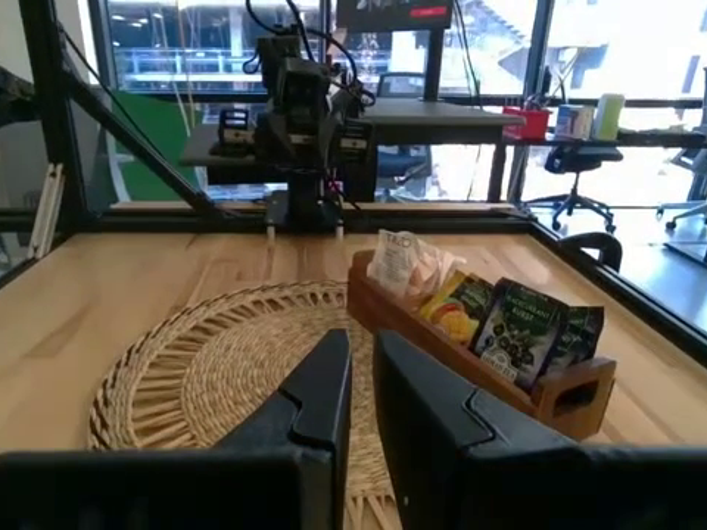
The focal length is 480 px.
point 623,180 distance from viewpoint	374.2 centimetres
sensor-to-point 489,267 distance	66.2 centimetres
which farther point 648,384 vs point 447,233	point 447,233
